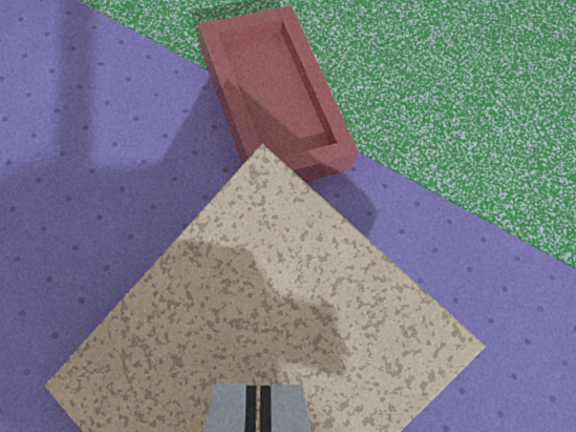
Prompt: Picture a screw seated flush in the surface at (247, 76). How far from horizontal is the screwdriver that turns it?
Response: 90°.

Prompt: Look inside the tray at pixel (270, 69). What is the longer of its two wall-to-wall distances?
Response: 7 cm.

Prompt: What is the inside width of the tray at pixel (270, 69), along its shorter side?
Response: 3 cm.

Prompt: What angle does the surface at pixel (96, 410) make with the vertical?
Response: 65°.

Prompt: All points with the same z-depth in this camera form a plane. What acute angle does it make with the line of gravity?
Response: 65°.

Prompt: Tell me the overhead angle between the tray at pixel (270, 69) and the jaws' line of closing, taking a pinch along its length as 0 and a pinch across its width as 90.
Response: 71°.

